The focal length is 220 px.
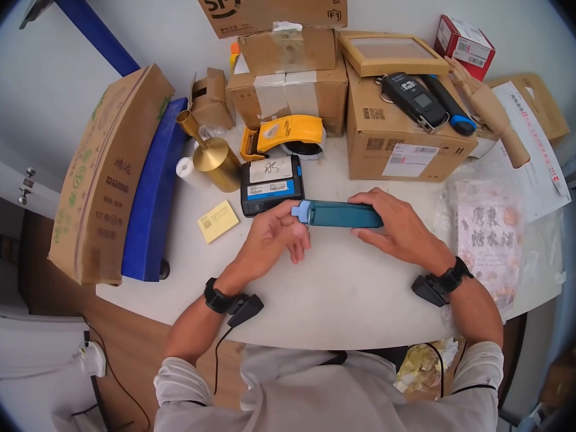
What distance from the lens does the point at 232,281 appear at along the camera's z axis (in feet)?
1.008

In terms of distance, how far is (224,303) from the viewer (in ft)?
1.044

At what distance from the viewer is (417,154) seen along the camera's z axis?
0.291 meters

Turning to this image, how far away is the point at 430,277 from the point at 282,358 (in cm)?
36.3

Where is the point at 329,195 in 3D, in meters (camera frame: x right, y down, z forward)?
(0.076, -0.037, 0.401)

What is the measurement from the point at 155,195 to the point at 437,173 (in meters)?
0.517

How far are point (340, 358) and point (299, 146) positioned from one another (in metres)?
0.443

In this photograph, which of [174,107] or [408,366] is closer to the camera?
[174,107]

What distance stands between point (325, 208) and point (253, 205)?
0.132 meters

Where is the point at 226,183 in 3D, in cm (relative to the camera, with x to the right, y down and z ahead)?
(-11.9, -6.4, 41.7)

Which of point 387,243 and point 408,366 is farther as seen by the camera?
point 408,366

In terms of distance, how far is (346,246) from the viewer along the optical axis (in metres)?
0.374

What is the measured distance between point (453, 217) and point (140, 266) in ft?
1.909

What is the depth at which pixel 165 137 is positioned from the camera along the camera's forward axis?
38.1 centimetres

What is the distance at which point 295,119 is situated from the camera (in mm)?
363

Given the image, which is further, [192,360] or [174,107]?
[174,107]

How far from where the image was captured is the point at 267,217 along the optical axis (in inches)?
11.77

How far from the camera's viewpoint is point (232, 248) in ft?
1.303

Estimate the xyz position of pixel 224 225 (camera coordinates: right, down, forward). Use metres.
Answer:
(-0.121, 0.019, 0.409)

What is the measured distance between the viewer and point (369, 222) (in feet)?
0.969

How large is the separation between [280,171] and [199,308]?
26.9 cm

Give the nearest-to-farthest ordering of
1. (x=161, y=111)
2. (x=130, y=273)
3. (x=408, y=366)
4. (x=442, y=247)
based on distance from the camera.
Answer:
(x=442, y=247), (x=130, y=273), (x=161, y=111), (x=408, y=366)

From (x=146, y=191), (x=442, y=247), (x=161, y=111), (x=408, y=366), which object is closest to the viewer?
(x=442, y=247)
